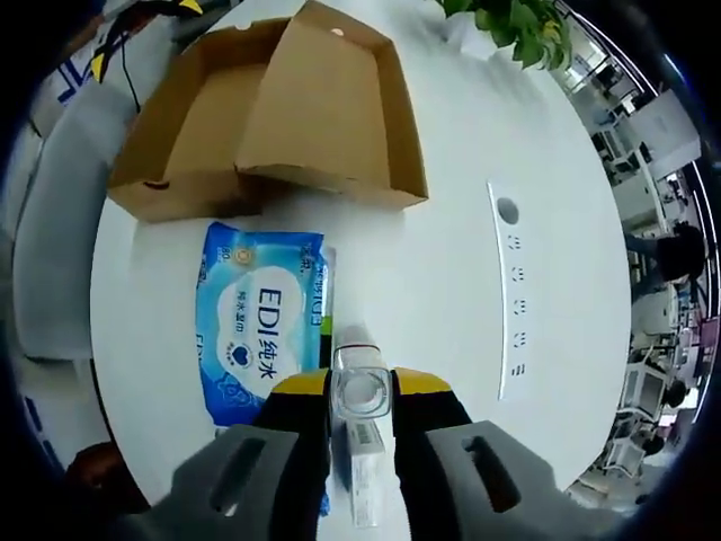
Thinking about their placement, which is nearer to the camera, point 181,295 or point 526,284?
point 181,295

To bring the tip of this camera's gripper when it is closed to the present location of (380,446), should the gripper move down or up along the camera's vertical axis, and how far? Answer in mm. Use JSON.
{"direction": "down", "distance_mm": 91}

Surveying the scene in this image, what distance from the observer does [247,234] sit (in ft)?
0.570

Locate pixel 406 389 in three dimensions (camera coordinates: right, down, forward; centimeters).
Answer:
(1.8, 5.0, 8.6)

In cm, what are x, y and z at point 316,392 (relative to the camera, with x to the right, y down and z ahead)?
(-1.8, 5.1, 8.5)

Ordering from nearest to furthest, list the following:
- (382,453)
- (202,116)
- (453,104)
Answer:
(382,453)
(202,116)
(453,104)

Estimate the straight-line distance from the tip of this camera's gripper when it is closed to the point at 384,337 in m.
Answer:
0.094

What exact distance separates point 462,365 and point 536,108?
596 mm

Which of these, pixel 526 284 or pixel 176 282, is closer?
pixel 176 282

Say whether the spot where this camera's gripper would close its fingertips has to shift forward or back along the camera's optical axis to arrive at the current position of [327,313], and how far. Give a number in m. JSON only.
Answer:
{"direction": "forward", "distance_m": 0.088}

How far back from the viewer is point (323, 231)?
0.749 ft

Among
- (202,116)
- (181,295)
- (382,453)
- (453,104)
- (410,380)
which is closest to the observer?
(410,380)

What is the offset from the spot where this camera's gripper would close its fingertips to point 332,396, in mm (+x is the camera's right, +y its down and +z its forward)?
(-24, 2, -35)

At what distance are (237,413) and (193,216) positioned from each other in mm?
198

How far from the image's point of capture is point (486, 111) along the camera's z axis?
0.307m

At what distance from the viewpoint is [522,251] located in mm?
264

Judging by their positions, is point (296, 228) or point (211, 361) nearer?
point (211, 361)

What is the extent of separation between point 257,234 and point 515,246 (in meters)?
0.298

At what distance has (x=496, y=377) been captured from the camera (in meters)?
0.231

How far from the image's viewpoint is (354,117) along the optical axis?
0.222 meters

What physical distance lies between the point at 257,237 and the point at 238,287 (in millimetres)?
44

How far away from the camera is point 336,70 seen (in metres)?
0.214

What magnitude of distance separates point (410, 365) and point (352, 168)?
0.201 m

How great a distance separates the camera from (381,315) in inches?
8.80

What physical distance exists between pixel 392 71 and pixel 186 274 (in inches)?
13.97

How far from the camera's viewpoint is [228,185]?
154 mm

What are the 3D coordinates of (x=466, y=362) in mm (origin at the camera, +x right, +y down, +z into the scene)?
(116, 106, 228)
